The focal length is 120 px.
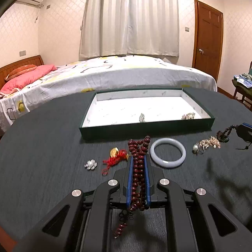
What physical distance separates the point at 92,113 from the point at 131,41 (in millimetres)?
1800

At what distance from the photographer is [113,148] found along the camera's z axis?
22.2 cm

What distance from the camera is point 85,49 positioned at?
61.92 inches

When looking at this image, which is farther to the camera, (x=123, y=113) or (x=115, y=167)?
(x=123, y=113)

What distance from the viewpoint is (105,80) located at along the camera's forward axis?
60.4 cm

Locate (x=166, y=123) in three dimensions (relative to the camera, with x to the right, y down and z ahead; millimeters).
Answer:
(85, -6, 241)

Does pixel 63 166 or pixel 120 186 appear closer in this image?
pixel 120 186

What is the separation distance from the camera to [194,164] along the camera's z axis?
0.606 feet

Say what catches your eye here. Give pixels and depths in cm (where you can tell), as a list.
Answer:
- red knotted charm (116,158): 20.5 cm
- dark red bead string (137,174)
- green tray (146,129): 24.9 cm
- door (208,38): 142.4 cm
- pearl brooch (91,164): 19.9 cm
- round table (40,155): 22.6 cm

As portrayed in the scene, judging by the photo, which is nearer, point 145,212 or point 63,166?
point 145,212

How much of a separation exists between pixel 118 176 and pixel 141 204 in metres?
0.036

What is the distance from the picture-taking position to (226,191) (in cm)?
12.5

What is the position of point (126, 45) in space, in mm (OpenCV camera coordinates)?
(-21, -1288, 1600)

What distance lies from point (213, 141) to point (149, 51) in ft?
6.222

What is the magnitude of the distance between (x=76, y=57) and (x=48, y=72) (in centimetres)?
69.7

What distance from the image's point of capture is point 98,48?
1.595m

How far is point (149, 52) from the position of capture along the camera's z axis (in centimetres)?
165.0

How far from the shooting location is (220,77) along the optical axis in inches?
75.10
